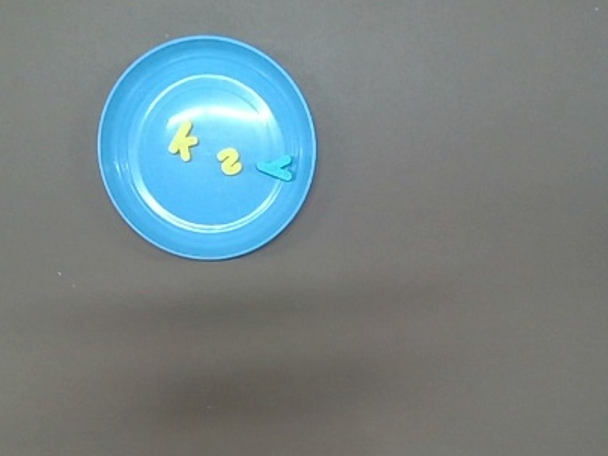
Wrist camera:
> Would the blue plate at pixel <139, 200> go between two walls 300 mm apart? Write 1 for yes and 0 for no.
1
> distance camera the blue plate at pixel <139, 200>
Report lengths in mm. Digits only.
552
